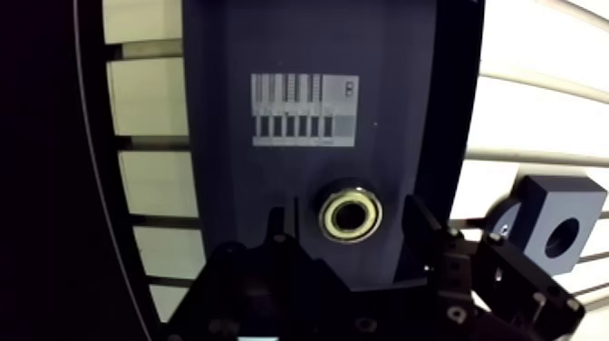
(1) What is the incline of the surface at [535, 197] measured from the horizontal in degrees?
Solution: 80
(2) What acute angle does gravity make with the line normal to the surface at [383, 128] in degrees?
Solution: 0
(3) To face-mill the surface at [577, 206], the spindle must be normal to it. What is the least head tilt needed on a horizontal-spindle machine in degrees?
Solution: 89
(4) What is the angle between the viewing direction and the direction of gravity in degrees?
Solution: 25
